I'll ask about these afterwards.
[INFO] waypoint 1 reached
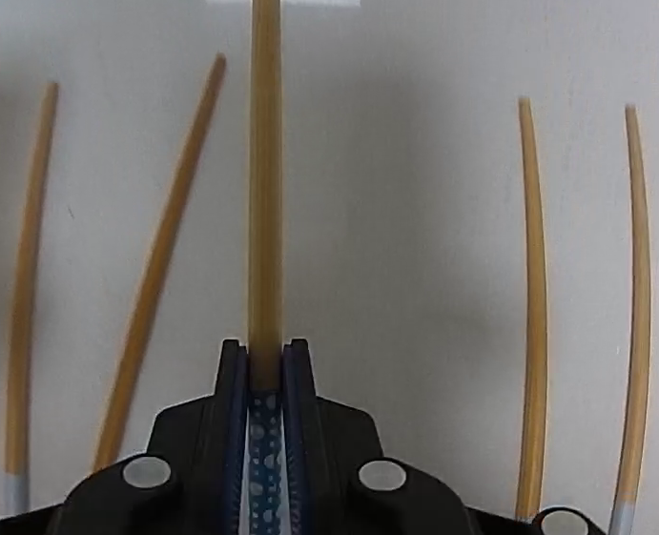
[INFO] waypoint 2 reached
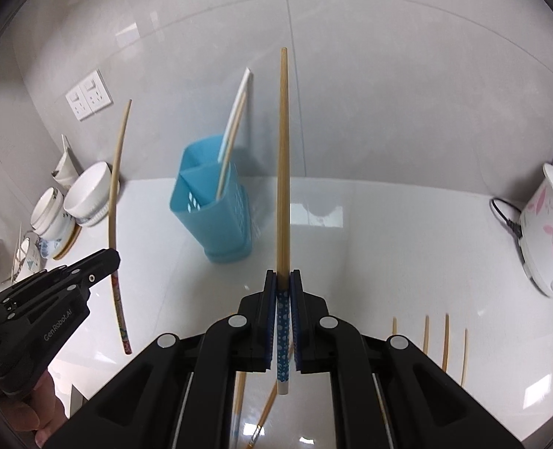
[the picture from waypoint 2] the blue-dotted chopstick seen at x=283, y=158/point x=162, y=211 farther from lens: Point x=162, y=211.
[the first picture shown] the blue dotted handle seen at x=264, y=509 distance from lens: 12.6 centimetres.
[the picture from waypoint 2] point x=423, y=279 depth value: 28.7 centimetres.
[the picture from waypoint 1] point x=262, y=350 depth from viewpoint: 12.3 centimetres.
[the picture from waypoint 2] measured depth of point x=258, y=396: 23.3 centimetres.
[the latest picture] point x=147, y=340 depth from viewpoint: 29.4 centimetres.
